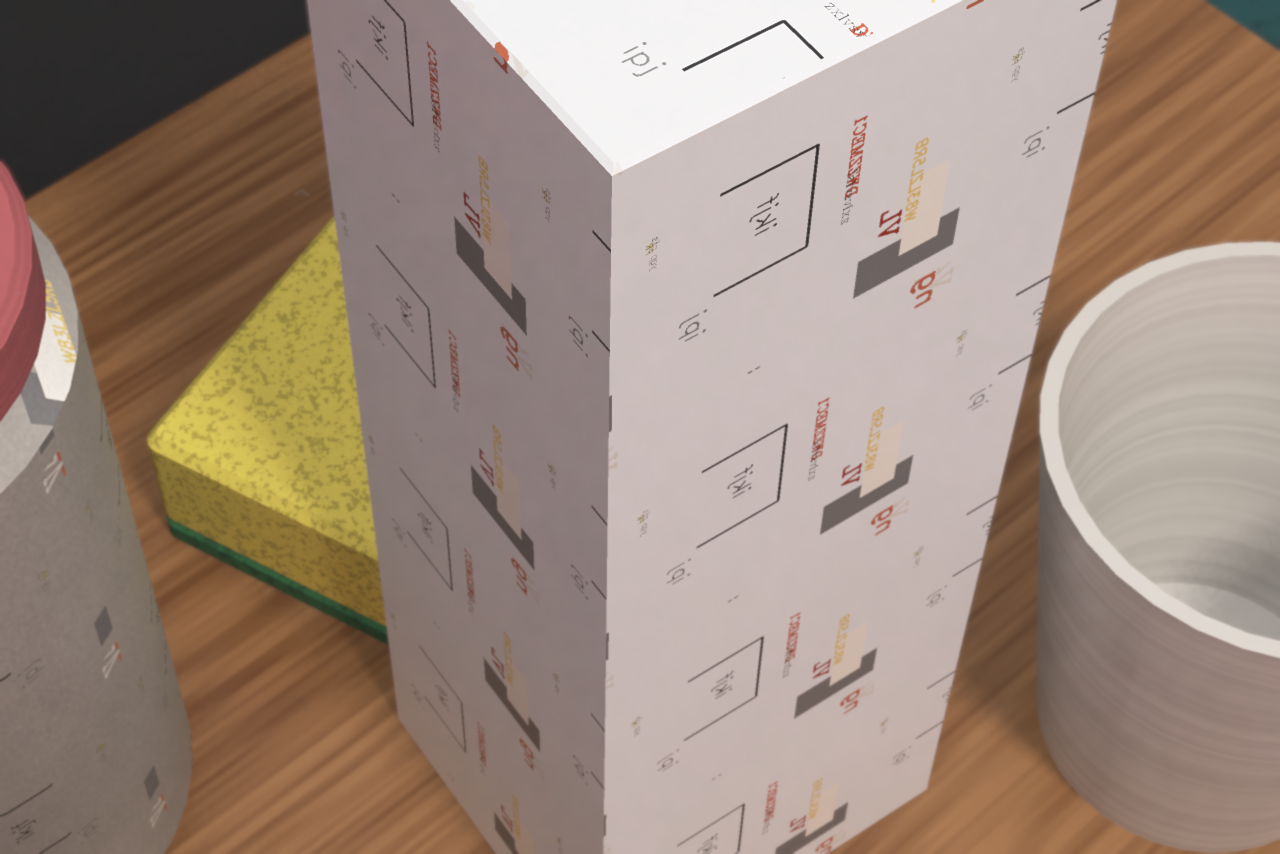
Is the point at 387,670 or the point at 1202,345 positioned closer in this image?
the point at 1202,345

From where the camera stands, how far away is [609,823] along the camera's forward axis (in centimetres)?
36.8

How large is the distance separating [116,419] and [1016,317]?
231 millimetres

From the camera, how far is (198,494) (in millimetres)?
457

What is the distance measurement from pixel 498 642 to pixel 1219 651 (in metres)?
0.111

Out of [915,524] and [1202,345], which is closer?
[915,524]

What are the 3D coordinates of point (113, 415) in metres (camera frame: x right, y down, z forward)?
(-0.110, -0.002, 0.496)

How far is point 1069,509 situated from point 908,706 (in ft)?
0.171

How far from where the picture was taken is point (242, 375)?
0.462 m

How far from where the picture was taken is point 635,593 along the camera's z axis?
1.046 ft

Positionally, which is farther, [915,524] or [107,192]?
[107,192]

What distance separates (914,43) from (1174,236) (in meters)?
0.279

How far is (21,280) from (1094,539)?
0.168 meters

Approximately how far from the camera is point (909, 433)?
335 millimetres

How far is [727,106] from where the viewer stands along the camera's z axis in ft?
0.834

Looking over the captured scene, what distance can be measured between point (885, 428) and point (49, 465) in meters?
0.117

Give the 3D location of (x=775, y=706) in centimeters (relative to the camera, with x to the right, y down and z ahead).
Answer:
(2.1, 4.4, 37.5)

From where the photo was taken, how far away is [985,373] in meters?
0.336

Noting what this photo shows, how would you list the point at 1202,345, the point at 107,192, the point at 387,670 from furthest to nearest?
1. the point at 107,192
2. the point at 387,670
3. the point at 1202,345

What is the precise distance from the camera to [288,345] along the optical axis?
0.466 metres

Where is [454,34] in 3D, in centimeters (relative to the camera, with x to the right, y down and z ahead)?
(-2.1, -4.4, 26.8)

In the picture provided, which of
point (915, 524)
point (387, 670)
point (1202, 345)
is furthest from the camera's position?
point (387, 670)

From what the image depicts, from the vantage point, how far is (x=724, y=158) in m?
0.259
